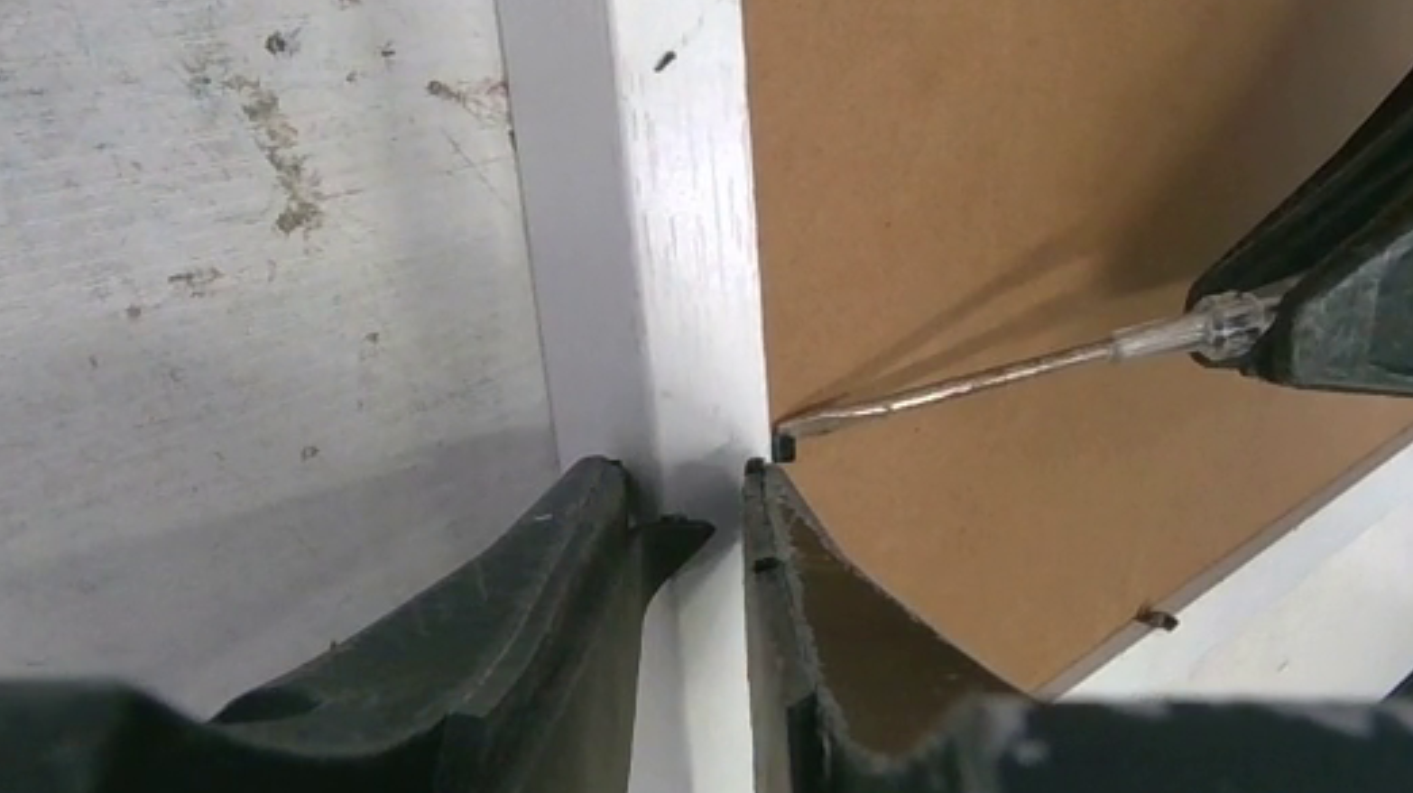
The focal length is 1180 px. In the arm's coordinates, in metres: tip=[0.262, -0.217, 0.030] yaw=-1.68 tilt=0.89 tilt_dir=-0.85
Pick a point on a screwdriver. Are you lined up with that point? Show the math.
Screwdriver: at (1222, 328)
Where the gripper would land if lowered straight down: (684, 483)
Gap right in the picture ~ 0.087 m
Gap up in the picture ~ 0.011 m
Picture right, in the arm's axes = (cos(yaw), sin(yaw)) = (cos(-1.68), sin(-1.68)) = (-0.109, -0.994)
Picture up, in the arm's axes = (-sin(yaw), cos(yaw)) = (0.994, -0.109)
Move = gap right * picture right + gap up * picture up = 0.087 * (-0.109, -0.994) + 0.011 * (0.994, -0.109) = (0.001, -0.088) m
Target = tip + move = (0.262, -0.217) + (0.001, -0.088) = (0.263, -0.305) m
Length of the move = sqrt(0.001**2 + (-0.088)**2) = 0.088 m
Lined up (within 0.02 m)? 0.088 >= 0.02, so no
